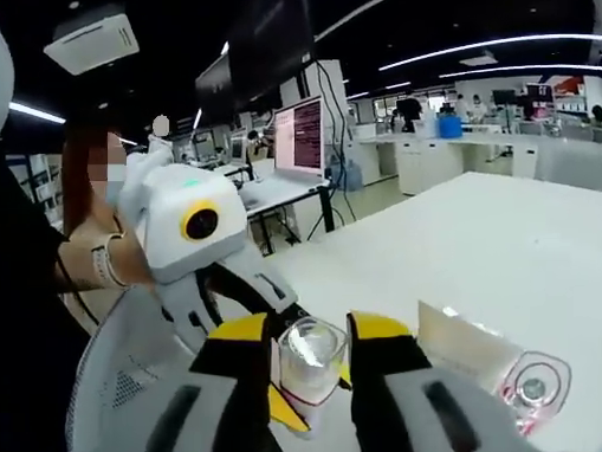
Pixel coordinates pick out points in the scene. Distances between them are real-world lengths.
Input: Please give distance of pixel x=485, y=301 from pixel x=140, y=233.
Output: 43.5 cm
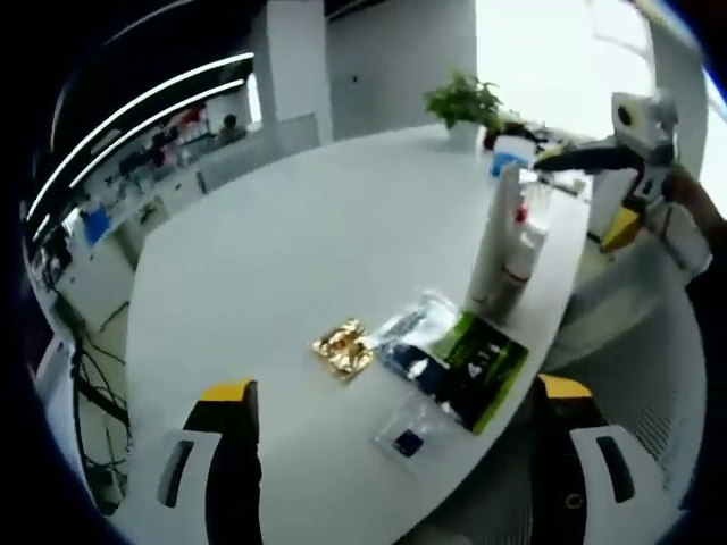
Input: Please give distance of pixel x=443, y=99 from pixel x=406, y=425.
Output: 110.1 cm
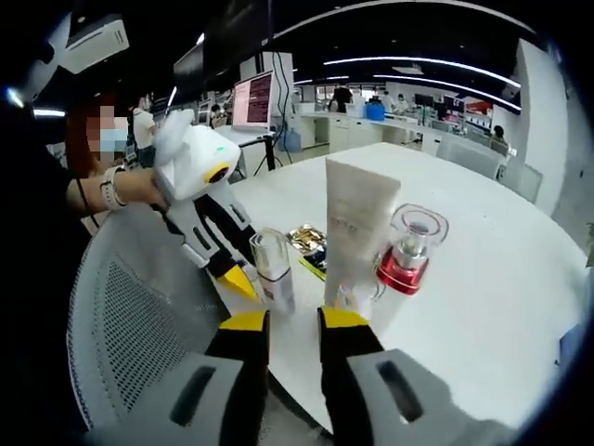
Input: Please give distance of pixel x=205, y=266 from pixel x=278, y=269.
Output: 7.4 cm
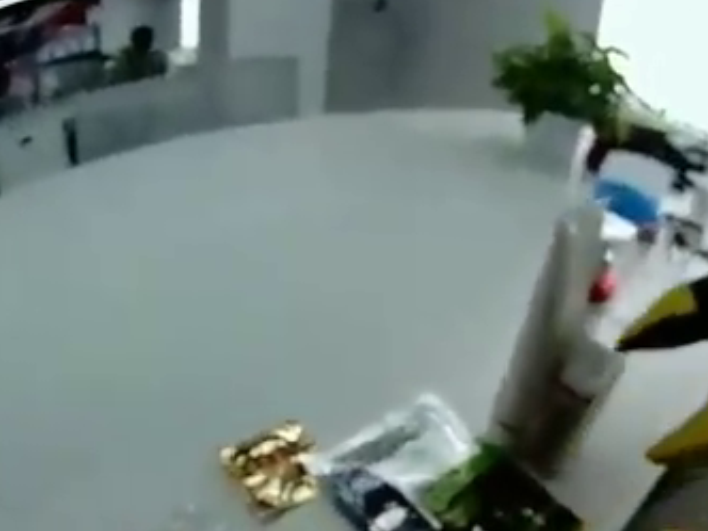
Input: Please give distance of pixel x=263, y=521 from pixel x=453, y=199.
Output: 59.2 cm
